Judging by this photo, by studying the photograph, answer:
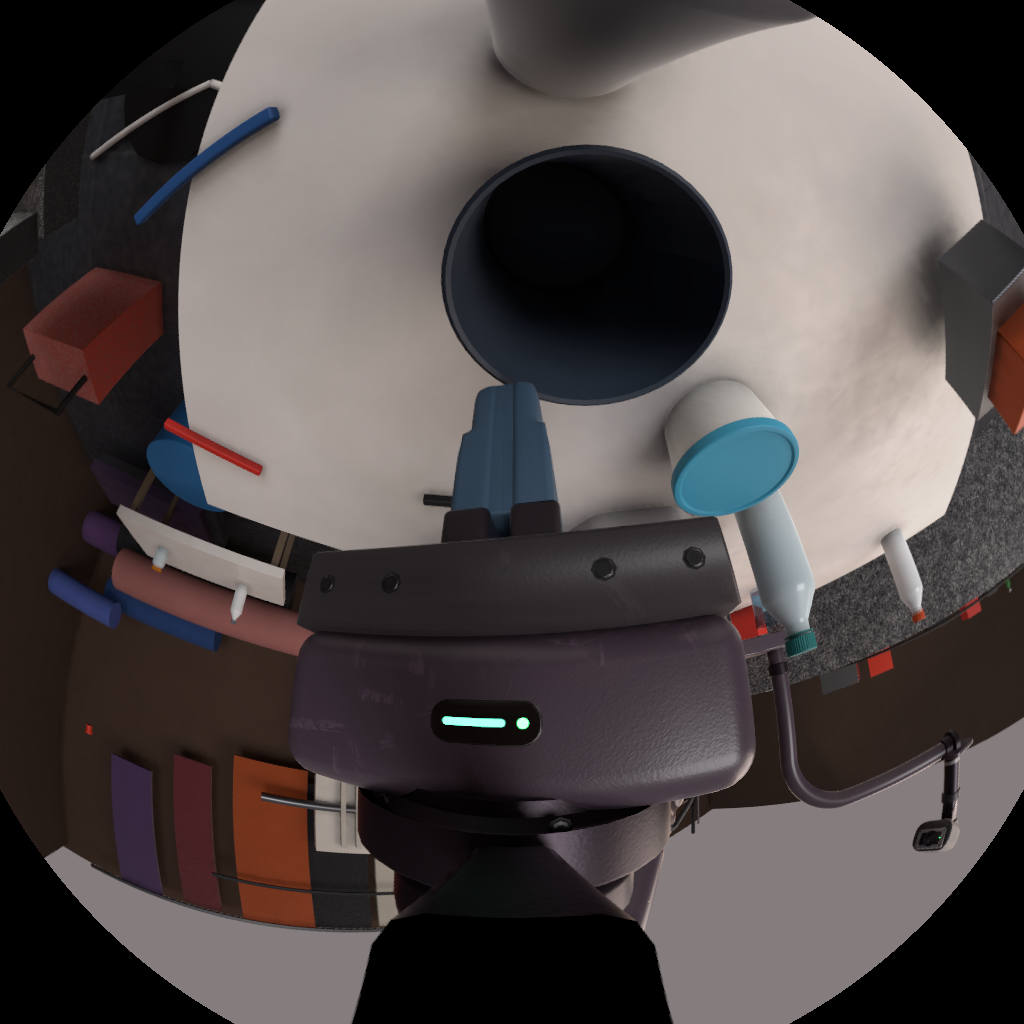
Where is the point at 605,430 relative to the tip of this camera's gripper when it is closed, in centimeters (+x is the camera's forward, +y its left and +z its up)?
(16.0, -7.9, 3.7)

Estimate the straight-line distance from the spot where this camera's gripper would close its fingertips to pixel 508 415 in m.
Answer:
0.026

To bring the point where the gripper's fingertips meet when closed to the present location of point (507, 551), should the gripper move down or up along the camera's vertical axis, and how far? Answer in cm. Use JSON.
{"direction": "down", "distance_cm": 4.0}

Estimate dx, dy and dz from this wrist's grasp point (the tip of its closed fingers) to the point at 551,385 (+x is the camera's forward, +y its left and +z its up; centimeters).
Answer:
(-0.3, -1.4, 1.5)

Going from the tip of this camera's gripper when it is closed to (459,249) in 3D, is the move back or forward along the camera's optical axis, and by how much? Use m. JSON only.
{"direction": "back", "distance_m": 0.041}

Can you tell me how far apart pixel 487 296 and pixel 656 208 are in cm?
8.2

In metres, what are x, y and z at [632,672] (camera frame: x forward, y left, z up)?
(0.051, -0.020, -0.026)

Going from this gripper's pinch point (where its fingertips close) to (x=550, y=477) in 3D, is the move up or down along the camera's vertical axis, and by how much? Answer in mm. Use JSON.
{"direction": "down", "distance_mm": 24}

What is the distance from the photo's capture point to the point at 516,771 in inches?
1.78

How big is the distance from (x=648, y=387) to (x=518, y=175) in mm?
135

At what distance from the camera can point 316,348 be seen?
0.210 metres

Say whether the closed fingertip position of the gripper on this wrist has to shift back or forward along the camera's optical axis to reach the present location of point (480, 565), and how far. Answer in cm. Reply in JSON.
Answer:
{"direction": "back", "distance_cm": 5.9}

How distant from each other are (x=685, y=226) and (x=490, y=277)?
9.6cm

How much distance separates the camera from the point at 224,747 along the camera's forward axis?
5.014 ft

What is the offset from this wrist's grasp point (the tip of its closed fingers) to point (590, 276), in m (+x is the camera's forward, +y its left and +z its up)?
(0.044, -0.045, 0.106)

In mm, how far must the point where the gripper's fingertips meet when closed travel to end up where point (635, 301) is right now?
88

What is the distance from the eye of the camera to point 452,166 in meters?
0.118

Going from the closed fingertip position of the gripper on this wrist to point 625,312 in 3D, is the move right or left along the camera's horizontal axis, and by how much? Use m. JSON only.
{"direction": "right", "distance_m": 0.052}

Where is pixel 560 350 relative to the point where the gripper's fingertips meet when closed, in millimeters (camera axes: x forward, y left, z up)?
(13, -20, 37)

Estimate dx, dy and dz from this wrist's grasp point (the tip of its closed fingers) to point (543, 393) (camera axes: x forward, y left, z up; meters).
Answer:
(-0.007, -0.010, 0.010)
